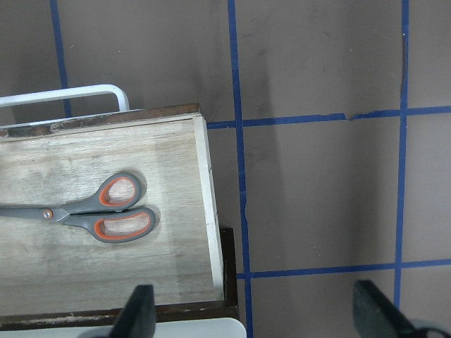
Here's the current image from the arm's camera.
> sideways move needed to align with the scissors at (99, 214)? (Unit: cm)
Left by 15.9cm.
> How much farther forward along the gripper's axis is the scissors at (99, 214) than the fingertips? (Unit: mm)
215mm.
